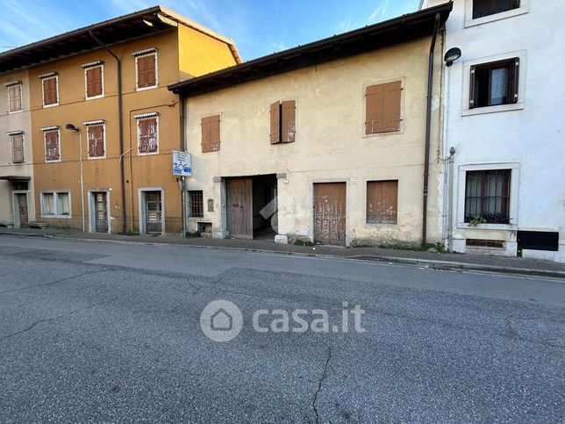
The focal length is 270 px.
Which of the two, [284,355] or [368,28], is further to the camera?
[368,28]

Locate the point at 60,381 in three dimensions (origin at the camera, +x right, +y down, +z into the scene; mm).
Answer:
(-1944, 1480, 2395)

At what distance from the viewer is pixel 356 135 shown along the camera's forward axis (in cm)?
932

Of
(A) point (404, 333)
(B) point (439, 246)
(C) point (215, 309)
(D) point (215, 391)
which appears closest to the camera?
(D) point (215, 391)

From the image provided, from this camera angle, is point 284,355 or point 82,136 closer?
point 284,355

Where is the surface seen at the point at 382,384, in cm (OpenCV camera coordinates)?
(87, 150, 239)

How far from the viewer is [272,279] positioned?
556 cm

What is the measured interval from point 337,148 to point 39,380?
9.09 metres

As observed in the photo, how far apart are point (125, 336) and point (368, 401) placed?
106 inches

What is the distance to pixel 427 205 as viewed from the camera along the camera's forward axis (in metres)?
8.46

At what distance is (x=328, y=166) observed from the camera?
9.80 m

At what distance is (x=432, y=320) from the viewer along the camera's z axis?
3658mm

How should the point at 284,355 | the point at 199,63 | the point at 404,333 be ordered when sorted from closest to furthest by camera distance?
the point at 284,355, the point at 404,333, the point at 199,63

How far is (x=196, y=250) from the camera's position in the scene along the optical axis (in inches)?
358

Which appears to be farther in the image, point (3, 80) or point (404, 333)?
point (3, 80)

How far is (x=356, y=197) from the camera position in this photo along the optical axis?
9359mm

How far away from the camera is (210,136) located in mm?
11977

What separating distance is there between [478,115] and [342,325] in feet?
25.4

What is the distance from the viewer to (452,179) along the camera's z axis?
8.16 metres

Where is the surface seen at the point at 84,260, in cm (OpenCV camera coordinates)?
(-525, 128, 727)

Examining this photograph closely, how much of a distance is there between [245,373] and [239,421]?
566 mm

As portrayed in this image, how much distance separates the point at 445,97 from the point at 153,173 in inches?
479

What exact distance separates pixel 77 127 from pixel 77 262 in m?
10.9
